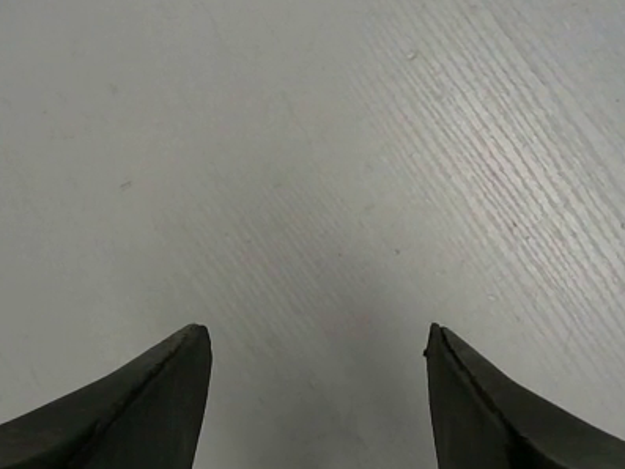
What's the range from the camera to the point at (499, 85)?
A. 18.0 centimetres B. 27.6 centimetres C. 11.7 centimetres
B. 27.6 centimetres
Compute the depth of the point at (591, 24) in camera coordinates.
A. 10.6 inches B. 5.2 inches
A. 10.6 inches
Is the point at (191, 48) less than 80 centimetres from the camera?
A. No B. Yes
B. Yes
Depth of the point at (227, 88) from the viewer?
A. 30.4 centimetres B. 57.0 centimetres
A. 30.4 centimetres
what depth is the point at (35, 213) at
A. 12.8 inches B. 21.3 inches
A. 12.8 inches
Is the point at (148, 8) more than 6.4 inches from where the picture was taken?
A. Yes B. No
A. Yes
